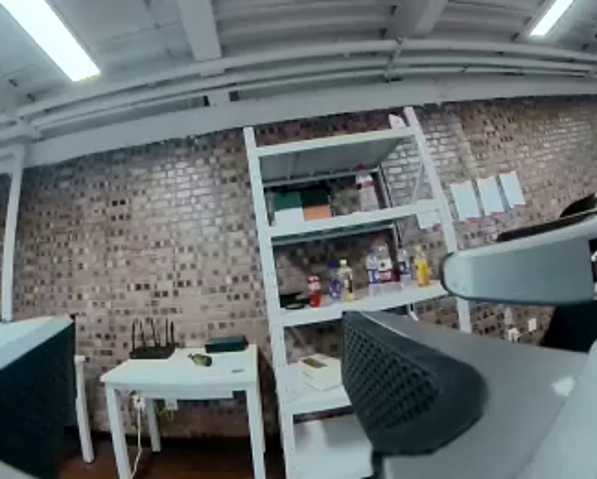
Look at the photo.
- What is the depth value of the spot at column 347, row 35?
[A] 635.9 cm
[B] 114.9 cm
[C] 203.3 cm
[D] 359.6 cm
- [C]
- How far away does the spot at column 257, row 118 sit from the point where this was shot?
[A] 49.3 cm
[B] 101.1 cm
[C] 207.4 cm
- [C]
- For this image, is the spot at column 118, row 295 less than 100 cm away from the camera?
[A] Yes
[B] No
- [B]
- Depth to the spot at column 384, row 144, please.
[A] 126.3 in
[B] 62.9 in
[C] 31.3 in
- [B]
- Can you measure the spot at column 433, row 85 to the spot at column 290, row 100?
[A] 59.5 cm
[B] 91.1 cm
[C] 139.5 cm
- [C]
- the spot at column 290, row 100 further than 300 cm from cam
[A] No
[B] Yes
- [A]
